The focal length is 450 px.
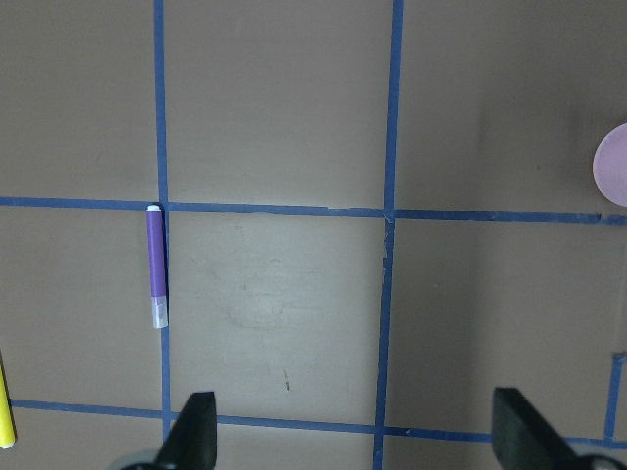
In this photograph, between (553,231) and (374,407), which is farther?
(374,407)

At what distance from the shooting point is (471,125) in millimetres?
452

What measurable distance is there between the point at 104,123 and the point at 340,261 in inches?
11.49

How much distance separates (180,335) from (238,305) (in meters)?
0.077

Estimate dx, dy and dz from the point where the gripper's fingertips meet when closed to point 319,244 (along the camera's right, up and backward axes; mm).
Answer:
(-10, 48, -321)

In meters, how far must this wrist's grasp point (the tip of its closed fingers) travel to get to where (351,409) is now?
0.371

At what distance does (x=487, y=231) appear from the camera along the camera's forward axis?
0.465 metres

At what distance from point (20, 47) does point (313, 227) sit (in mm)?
367

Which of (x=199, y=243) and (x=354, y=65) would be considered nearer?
(x=354, y=65)

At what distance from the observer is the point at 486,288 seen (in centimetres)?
47.2

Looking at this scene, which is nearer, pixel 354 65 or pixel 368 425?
pixel 354 65

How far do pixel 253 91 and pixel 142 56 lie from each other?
122 mm

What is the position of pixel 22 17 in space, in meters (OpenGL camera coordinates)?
(-0.312, 0.229, -0.475)

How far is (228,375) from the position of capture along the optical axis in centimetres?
51.1

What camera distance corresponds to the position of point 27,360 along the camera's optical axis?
531mm

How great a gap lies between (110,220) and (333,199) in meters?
0.247

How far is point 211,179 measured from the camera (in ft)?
1.580

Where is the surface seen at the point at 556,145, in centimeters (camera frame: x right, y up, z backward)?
(23.6, 8.8, -44.7)

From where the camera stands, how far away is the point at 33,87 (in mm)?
484

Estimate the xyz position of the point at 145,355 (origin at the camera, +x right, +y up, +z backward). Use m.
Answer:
(-0.197, -0.139, -0.517)

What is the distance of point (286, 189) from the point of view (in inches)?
18.75

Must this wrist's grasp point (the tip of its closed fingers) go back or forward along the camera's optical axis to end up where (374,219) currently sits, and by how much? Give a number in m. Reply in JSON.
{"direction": "forward", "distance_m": 0.312}

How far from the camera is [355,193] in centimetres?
47.1

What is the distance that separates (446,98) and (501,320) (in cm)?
23.7

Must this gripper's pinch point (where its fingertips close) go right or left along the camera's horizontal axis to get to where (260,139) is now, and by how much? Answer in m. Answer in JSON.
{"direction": "left", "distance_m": 0.072}
